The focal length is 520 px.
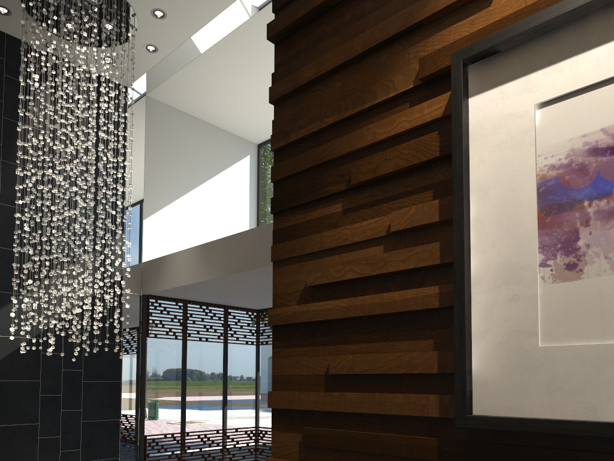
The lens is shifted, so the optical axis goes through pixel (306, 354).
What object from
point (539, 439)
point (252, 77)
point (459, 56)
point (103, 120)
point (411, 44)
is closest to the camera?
point (539, 439)

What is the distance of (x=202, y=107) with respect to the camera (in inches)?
332

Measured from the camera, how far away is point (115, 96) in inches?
303

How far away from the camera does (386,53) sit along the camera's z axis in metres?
1.25

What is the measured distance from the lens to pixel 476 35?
3.47 ft

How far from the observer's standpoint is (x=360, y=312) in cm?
125

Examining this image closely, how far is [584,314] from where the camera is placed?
90cm

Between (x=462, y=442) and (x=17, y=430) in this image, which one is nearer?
(x=462, y=442)

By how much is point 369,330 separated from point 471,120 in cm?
50

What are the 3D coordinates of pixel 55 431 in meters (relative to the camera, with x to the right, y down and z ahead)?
(-3.37, 1.02, 6.92)

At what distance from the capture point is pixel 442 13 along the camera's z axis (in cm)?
114

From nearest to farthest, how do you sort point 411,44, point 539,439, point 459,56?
point 539,439
point 459,56
point 411,44

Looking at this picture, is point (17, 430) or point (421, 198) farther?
point (17, 430)

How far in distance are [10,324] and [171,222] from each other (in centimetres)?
294

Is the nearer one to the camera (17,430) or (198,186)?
(17,430)

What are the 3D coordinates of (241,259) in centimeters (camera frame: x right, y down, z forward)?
(-79, -116, 627)

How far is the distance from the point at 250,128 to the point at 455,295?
9062 millimetres

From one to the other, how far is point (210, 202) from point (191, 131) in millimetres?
1174

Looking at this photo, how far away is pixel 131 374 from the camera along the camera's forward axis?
773cm

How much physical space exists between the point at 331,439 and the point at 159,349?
7.19 meters

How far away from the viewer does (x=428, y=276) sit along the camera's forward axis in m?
1.15

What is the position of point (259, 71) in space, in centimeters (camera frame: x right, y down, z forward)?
(-69, -407, 745)

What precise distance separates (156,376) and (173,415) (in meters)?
0.70
